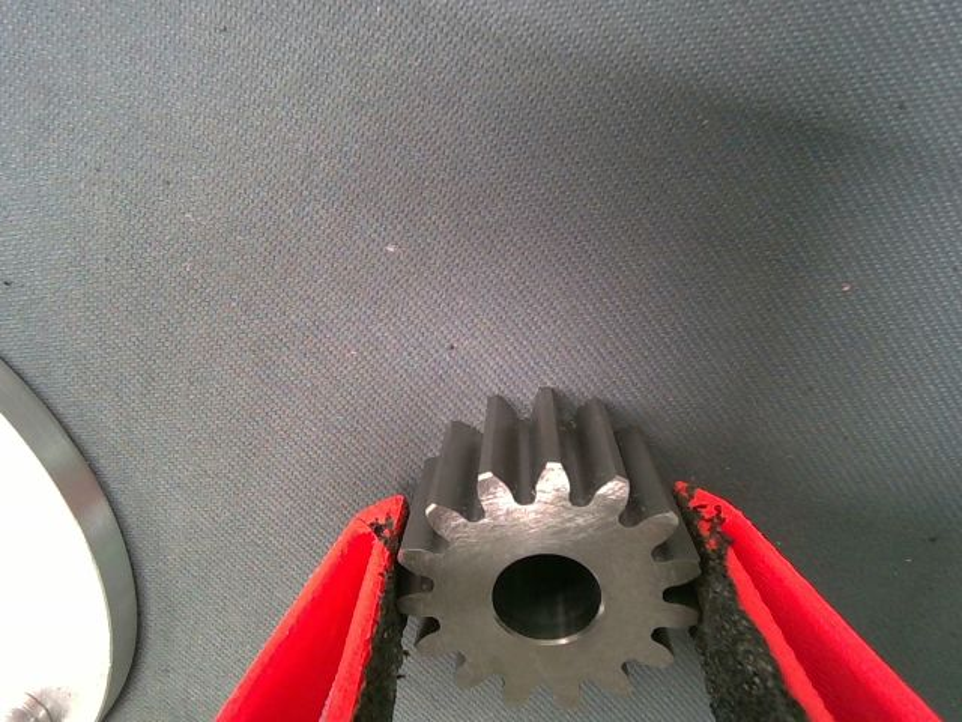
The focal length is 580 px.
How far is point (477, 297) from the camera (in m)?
0.087
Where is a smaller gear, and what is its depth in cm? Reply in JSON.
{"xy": [544, 579], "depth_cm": 8.6}
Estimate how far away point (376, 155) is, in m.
0.081
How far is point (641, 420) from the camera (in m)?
0.093
